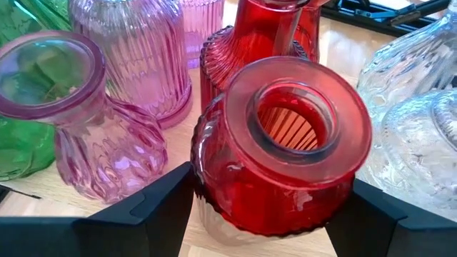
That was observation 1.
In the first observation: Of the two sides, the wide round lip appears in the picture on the left.
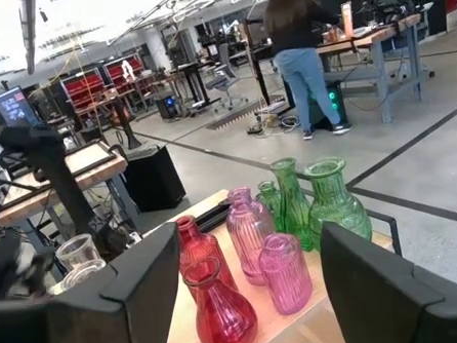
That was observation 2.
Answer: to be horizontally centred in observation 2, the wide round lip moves left.
